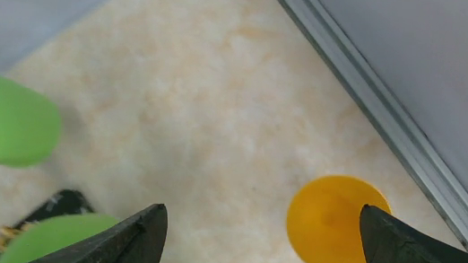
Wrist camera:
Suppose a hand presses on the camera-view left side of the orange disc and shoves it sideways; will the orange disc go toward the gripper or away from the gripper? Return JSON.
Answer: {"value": "away from the gripper"}
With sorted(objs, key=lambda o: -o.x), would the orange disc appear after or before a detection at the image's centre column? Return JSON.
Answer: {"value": "before"}
